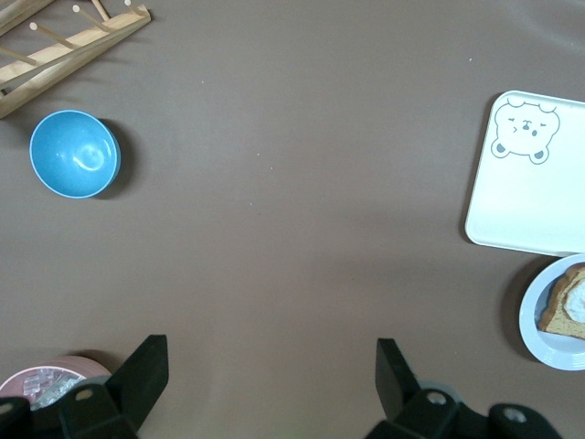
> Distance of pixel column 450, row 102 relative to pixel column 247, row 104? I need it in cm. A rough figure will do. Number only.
34
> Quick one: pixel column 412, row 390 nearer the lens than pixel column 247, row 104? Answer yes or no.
yes
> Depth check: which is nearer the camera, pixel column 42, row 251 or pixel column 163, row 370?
pixel column 163, row 370
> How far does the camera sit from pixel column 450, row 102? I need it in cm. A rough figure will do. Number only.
60
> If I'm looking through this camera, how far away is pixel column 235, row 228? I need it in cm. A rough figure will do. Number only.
62
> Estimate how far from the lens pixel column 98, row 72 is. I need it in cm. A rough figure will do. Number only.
57
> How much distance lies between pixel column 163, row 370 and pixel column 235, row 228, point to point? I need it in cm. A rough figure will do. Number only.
48
